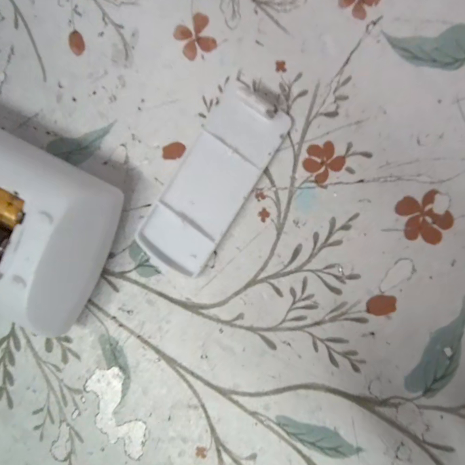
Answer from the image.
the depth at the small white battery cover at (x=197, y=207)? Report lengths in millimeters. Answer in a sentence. The small white battery cover at (x=197, y=207) lies at roughly 150 millimeters from the camera.
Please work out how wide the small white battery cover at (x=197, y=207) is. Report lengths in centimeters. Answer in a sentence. In reality, the small white battery cover at (x=197, y=207) is 2.4 centimeters wide.
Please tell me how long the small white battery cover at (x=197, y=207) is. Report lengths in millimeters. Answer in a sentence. Tip to tip, the small white battery cover at (x=197, y=207) measures about 60 millimeters.
